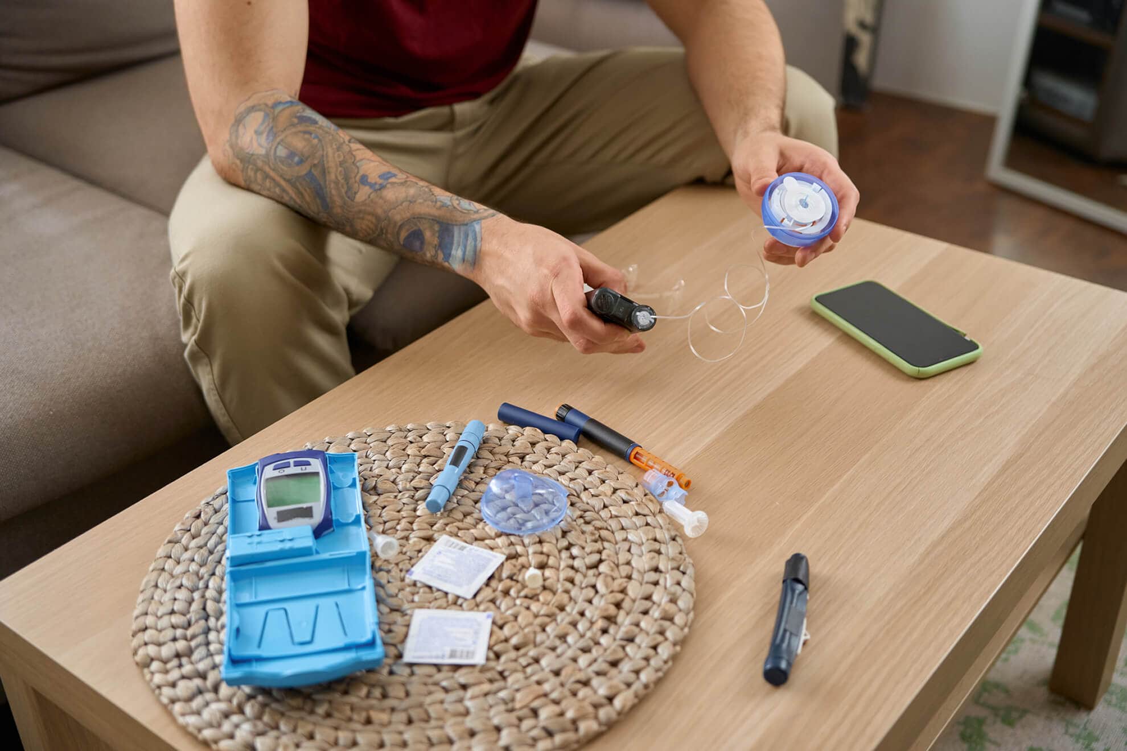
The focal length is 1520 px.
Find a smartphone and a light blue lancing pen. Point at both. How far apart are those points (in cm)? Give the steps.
Smartphone: at (896, 327), depth ≈ 119.9 cm
Light blue lancing pen: at (455, 466), depth ≈ 103.7 cm
Gap across the image ≈ 35.0 cm
Depth gap = 119.9 − 103.7 = 16.2 cm
Total distance = √(gap across the image² + depth gap²) = √(35.0² + 16.2²) = 38.6 cm
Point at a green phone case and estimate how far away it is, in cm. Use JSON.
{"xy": [885, 349], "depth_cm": 117.1}
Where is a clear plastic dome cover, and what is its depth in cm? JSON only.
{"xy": [523, 502], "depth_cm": 101.6}
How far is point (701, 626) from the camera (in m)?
0.938
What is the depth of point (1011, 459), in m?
1.058
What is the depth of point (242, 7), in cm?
127.3
